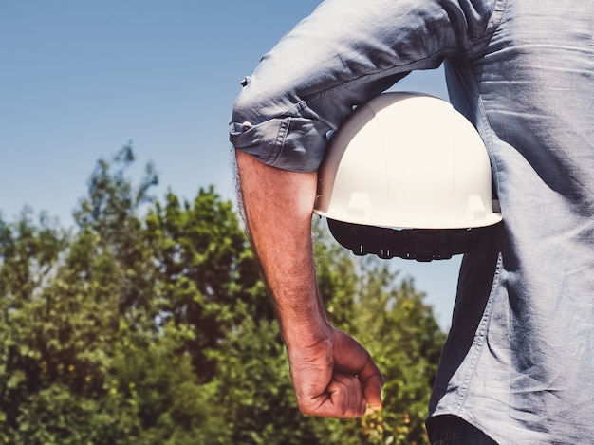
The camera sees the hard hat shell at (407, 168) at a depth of 149.5 cm.
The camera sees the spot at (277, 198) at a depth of 151.8 cm.
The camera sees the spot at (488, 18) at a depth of 146.6 cm.
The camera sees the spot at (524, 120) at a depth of 146.5 cm.
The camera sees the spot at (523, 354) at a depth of 145.0 cm.
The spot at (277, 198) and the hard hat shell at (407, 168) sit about 16.4 cm from each other.
